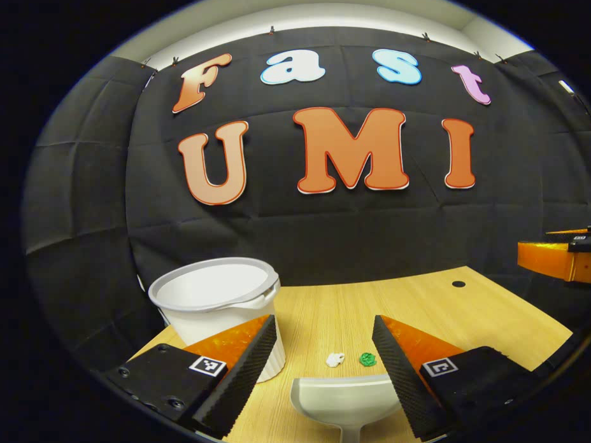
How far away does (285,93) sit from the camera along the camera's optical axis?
54.5cm

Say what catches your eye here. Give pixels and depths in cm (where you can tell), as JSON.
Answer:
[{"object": "wooden desktop", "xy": [457, 310], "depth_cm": 34.5}, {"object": "white dustpan", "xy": [342, 400]}, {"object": "white ribbed garbage bin", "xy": [216, 298]}]

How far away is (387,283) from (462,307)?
273 mm

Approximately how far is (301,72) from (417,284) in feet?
3.005

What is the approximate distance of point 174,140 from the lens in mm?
624

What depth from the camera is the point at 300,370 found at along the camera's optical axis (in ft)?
0.932

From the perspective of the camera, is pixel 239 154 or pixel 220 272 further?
pixel 239 154

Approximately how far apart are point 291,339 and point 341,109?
734 millimetres

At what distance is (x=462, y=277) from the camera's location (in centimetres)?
49.2

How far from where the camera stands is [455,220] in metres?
0.534

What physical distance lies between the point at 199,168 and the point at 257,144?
22.4 centimetres

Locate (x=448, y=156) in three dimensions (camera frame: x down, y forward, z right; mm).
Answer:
(-257, 501, 502)

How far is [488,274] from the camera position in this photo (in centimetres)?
52.6

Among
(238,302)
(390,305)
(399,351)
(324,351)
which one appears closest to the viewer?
(399,351)

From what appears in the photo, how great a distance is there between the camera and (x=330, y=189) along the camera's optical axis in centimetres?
57.1

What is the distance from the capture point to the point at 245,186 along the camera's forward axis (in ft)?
1.998

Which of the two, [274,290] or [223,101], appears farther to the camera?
[223,101]

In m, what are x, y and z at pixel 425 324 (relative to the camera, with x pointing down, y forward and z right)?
(0.281, 0.346, 0.297)
